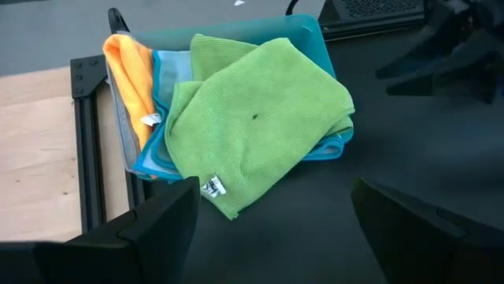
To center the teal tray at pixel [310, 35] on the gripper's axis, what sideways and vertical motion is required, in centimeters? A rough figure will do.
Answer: Right: 7 cm, up: 8 cm.
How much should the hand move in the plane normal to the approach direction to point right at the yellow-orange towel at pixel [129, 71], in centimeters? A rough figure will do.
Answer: Left: 15 cm, up: 4 cm.
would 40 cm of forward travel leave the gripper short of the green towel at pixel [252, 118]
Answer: No.
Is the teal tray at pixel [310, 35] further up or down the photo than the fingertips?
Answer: Up.
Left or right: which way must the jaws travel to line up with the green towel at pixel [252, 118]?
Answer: Left.
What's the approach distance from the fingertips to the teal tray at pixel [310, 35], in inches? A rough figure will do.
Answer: Around 11 in.
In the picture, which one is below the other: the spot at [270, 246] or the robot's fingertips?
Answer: The spot at [270, 246].
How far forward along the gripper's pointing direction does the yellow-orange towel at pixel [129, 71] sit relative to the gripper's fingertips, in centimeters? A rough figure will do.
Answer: Around 19 cm.
